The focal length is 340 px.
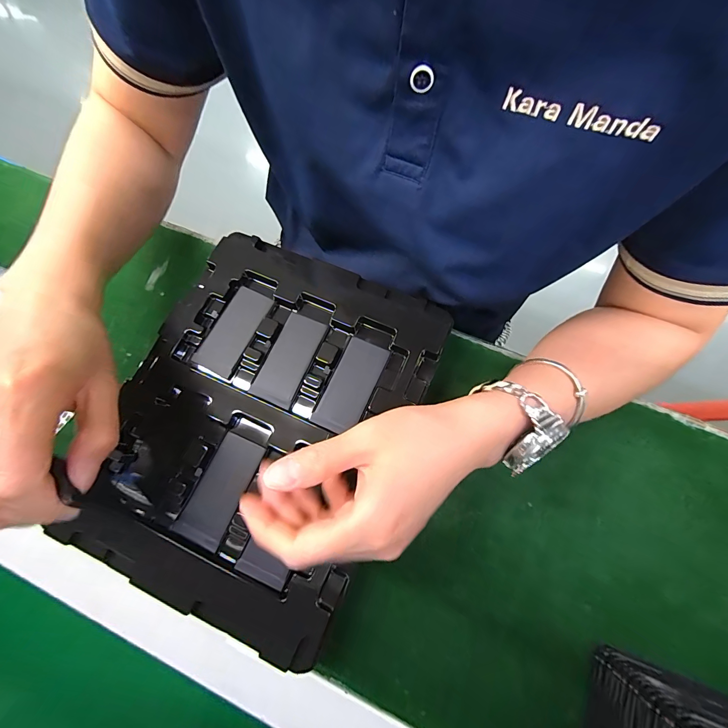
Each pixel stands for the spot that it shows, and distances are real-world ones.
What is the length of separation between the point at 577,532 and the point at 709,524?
0.336ft

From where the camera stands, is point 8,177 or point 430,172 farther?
point 8,177

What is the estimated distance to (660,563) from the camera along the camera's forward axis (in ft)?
0.869

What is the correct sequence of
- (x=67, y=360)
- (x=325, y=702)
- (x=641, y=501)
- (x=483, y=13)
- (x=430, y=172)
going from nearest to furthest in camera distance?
(x=483, y=13) < (x=67, y=360) < (x=430, y=172) < (x=325, y=702) < (x=641, y=501)

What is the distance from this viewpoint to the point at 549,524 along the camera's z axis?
0.899 ft

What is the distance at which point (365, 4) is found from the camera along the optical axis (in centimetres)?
16.2

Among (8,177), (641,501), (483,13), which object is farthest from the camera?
(8,177)

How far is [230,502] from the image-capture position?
247 millimetres

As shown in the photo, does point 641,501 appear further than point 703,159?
Yes

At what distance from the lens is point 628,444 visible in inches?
11.36

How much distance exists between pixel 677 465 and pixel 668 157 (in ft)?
0.801

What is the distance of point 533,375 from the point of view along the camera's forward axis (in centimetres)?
25.6

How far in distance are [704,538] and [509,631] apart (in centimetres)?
17.0

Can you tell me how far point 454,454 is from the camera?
7.76 inches

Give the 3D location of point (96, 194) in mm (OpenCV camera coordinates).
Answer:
(-208, -132, 265)

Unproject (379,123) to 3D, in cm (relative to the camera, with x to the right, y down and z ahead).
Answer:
(0.9, -14.3, 20.2)

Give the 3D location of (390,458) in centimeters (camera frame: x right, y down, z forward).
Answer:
(1.4, 5.0, 18.0)

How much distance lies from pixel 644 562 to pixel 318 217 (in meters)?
0.386

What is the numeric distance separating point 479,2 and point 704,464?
1.190ft

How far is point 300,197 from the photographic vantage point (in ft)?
1.009

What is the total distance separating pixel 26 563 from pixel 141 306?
0.226m

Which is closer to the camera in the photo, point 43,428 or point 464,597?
point 43,428

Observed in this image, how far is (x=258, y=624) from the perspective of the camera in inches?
9.94
